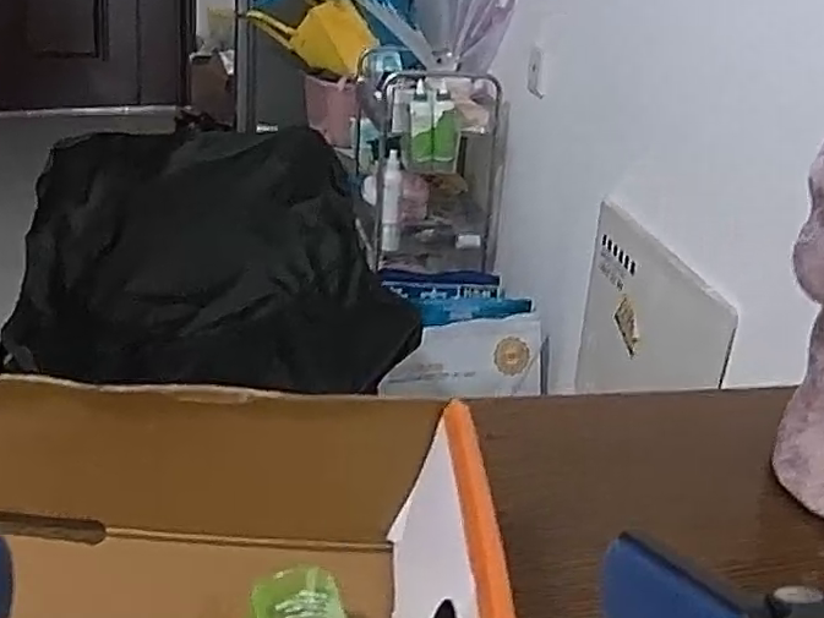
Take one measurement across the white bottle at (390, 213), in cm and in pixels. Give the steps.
Physical size ≈ 22.1 cm
Opposite edges: (390, 147), (390, 251)
Size in pixels = 251 − 147 = 104 px
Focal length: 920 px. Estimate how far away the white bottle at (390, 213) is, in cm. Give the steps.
Distance = focal length × physical size ÷ size in pixels = 920 × 22.1 ÷ 104 = 195.5 cm
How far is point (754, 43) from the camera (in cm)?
92.0
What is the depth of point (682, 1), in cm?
108.6
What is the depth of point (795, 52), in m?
0.842
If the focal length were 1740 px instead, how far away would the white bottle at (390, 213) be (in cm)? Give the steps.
Distance = focal length × physical size ÷ size in pixels = 1740 × 22.1 ÷ 104 = 369.8 cm
